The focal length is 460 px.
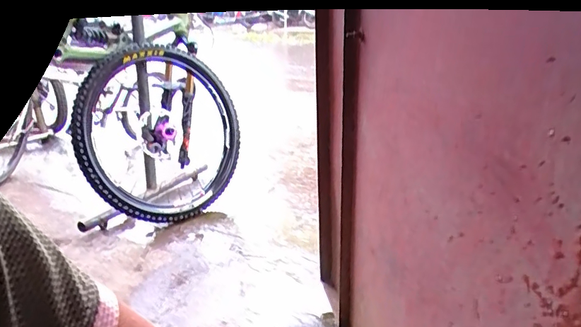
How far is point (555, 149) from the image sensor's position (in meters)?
0.379

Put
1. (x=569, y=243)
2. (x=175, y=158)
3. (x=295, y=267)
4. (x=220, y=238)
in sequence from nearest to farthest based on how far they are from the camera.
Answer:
(x=569, y=243), (x=295, y=267), (x=220, y=238), (x=175, y=158)

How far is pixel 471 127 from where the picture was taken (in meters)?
0.470

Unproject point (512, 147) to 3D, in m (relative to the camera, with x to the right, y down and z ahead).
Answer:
(0.208, -0.015, 0.432)

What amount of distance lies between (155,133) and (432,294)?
139.6cm

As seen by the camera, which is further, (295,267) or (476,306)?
(295,267)

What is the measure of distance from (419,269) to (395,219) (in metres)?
0.110

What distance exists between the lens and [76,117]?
152.1cm

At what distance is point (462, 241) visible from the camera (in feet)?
1.719

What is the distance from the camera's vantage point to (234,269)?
1457 mm

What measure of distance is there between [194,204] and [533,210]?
158.6 cm

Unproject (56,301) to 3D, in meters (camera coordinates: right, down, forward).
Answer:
(-0.143, 0.084, 0.280)

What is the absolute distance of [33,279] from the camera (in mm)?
275

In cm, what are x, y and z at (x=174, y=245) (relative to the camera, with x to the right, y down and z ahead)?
(-40.9, 29.1, 162.9)

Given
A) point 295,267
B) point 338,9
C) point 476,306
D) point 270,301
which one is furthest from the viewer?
point 295,267

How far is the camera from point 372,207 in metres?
0.833

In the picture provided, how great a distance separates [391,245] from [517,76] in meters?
0.393

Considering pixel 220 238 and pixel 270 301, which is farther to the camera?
pixel 220 238

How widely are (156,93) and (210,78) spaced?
0.311m

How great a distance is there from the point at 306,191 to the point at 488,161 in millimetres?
1586

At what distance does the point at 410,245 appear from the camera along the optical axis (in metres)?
0.645

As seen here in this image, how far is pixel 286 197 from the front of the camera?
77.97 inches

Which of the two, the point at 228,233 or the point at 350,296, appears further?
the point at 228,233
